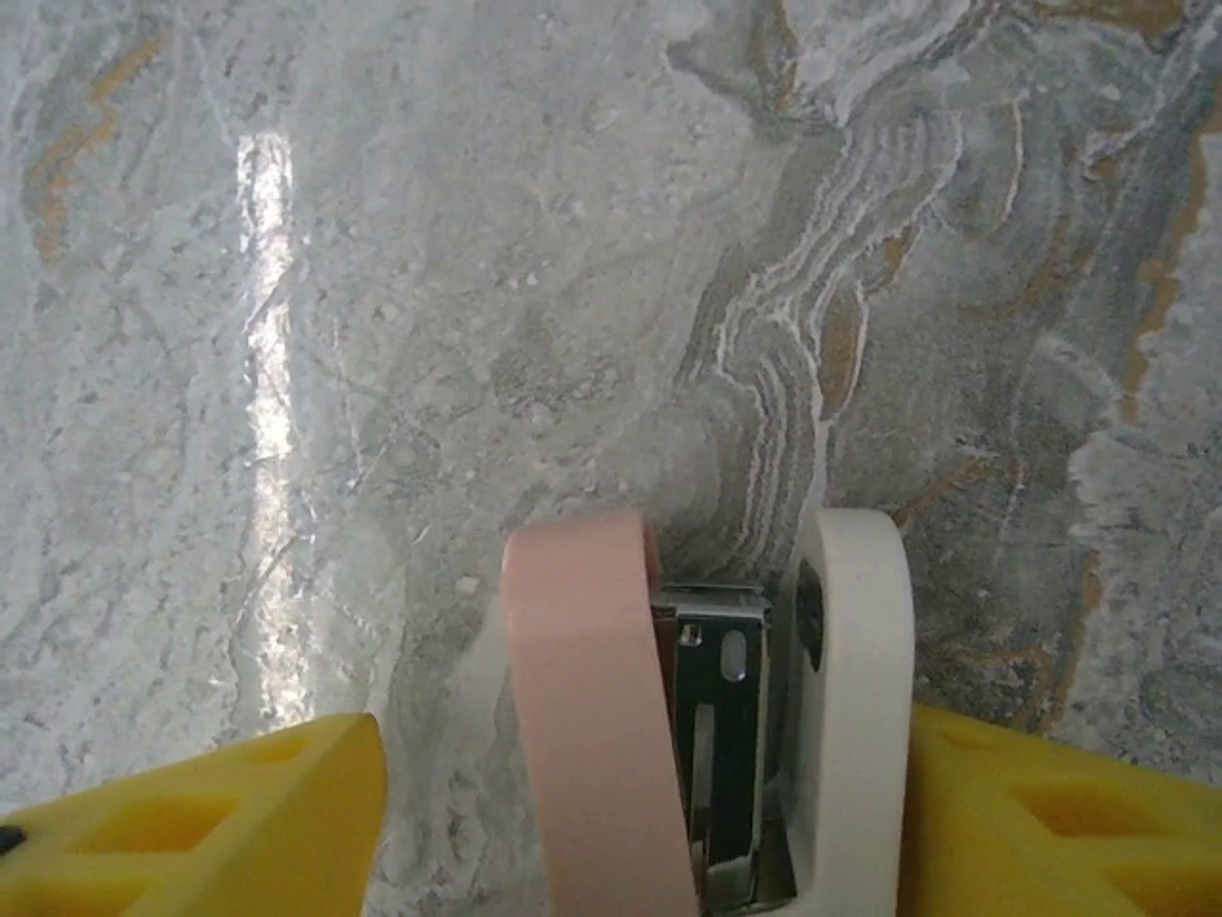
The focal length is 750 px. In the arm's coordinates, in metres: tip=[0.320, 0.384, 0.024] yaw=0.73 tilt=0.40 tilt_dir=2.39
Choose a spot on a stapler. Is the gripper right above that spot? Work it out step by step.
Stapler: at (697, 709)
Where the gripper would land: (622, 741)
Gap right in the image ≈ 0.009 m
Gap up in the image ≈ 0.010 m
Image right, in the arm's axes = (cos(yaw), sin(yaw)) = (cos(0.73), sin(0.73)) = (0.745, 0.667)
Image up, in the arm's axes = (-sin(yaw), cos(yaw)) = (-0.667, 0.745)
Move = gap right × image right + gap up × image up = 0.009 × (0.745, 0.667) + 0.010 × (-0.667, 0.745) = (0.000, 0.013) m
Goal = tip + move = (0.320, 0.384) + (0.000, 0.013) = (0.320, 0.397) m
Length of the move = √(0.000² + 0.013²) = 0.013 m
Lined up (within 0.02 m)? 0.013 < 0.02, so yes
